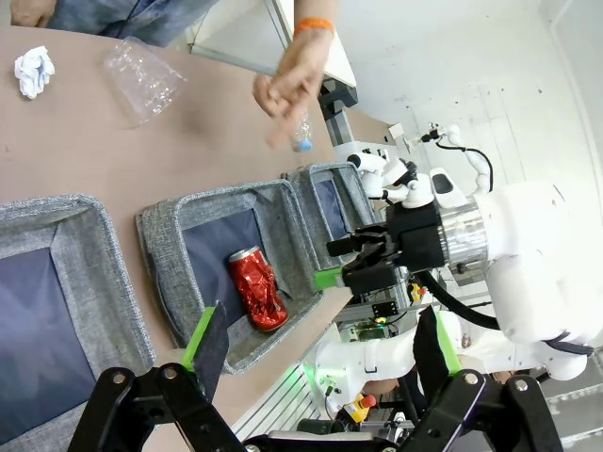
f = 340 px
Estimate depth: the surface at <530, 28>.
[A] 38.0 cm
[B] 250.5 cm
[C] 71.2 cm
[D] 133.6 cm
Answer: [B] 250.5 cm
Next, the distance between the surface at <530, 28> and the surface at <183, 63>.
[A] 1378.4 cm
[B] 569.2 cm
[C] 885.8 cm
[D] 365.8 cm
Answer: [D] 365.8 cm
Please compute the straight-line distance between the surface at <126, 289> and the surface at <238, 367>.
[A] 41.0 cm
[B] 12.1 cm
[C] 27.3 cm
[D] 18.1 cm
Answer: [D] 18.1 cm
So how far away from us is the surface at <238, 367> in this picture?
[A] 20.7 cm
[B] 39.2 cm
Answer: [B] 39.2 cm
